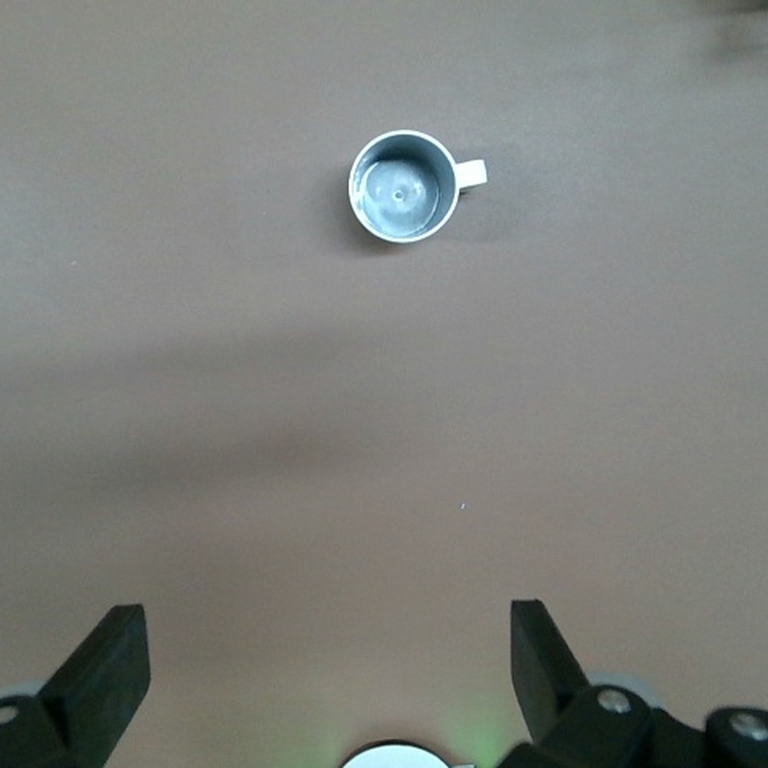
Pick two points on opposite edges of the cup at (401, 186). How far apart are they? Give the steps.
Real size ≈ 9.9 cm
Edge pixels: (364, 224), (443, 145)
Size in pixels = √((443 - 364)² + (224 - 145)²) = 112 px
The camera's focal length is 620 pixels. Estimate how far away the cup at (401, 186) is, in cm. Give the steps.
Depth = focal length · real size / size in pixels = 620 · 9.9 / 112 = 54.8 cm
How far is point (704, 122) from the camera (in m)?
0.543
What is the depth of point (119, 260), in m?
0.573
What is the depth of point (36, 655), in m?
0.671
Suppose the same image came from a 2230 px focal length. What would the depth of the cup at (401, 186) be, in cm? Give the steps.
Depth = focal length · real size / size in pixels = 2230 · 9.9 / 112 = 197.1 cm
